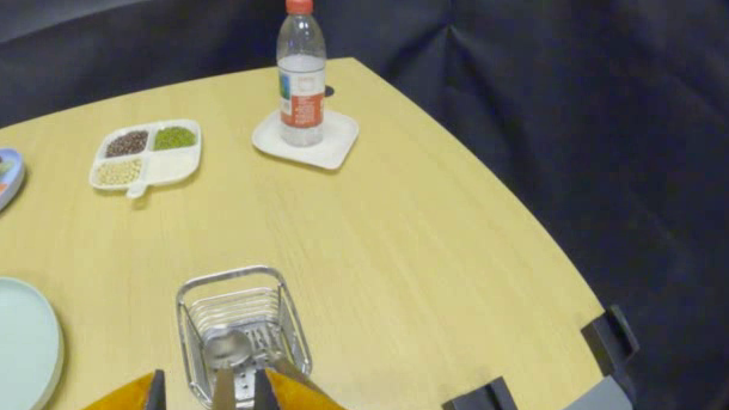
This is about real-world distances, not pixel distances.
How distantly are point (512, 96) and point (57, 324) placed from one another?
0.986 metres

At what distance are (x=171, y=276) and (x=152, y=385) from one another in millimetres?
259

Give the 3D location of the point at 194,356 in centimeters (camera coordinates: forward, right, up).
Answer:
(21.5, -10.3, -11.6)

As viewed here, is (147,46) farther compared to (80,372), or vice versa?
(147,46)

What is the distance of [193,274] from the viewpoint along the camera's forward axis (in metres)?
0.344

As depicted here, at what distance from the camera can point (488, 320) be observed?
33.9 cm

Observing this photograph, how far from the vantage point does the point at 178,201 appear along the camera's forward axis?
42.3cm

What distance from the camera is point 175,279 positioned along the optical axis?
1.107 feet

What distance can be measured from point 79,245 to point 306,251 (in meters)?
0.263

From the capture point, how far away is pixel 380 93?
66.5 centimetres

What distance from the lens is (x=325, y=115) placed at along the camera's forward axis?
22.28 inches

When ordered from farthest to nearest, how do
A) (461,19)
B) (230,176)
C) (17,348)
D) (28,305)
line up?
(461,19) > (230,176) > (28,305) > (17,348)

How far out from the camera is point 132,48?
0.680m

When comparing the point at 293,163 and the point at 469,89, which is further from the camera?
the point at 469,89

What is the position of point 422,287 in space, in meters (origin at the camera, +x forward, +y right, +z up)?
(0.363, 0.060, -0.088)

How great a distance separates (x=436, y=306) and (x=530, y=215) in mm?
200

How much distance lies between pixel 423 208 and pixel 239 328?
0.254m

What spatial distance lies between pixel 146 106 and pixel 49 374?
1.907 feet

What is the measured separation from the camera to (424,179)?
48.4 centimetres

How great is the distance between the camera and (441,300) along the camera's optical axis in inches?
13.90

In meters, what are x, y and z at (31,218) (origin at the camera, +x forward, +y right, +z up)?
(0.367, -0.429, -0.020)

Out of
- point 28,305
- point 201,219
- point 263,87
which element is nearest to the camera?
point 28,305

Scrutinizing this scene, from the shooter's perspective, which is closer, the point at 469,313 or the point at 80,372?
the point at 80,372
